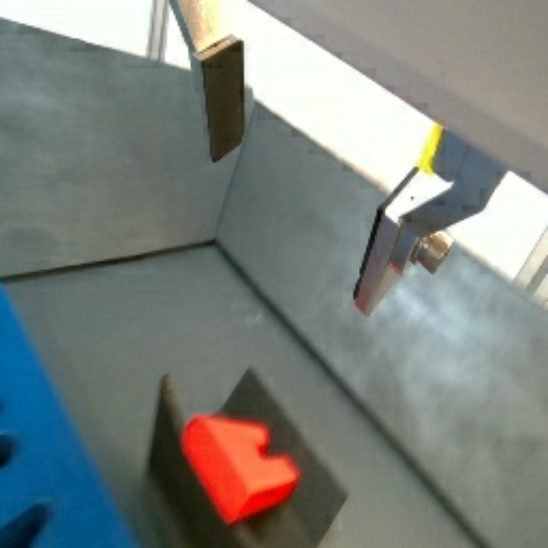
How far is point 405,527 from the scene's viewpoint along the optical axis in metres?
0.30

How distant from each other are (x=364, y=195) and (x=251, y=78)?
365mm

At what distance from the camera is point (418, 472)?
351 mm

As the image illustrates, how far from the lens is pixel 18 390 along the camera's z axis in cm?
21.5

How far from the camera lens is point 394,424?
369mm

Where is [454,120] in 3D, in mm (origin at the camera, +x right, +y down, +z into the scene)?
(36, -22, 63)

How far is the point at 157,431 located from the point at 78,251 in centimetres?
22.1

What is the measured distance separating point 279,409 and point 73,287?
247 mm

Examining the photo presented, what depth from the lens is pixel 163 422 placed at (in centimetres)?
23.4

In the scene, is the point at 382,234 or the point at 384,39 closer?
the point at 384,39

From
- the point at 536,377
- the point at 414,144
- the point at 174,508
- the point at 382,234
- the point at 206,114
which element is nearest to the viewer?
the point at 382,234

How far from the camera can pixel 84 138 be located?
0.40m

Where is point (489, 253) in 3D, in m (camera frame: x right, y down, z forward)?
(0.321, -0.024, 0.481)

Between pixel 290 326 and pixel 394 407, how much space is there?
0.15 m

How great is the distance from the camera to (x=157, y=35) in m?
0.86

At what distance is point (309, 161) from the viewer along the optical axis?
52.8 cm

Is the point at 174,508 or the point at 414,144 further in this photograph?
the point at 414,144

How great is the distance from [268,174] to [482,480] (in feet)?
1.33

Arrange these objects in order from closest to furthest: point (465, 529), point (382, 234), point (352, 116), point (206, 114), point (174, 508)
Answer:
point (382, 234) < point (206, 114) < point (174, 508) < point (465, 529) < point (352, 116)

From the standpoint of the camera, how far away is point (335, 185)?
50.0cm

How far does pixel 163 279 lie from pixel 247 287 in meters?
0.12

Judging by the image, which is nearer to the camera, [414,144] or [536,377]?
[536,377]

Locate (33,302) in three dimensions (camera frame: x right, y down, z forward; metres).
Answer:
(-0.235, 0.020, 0.333)
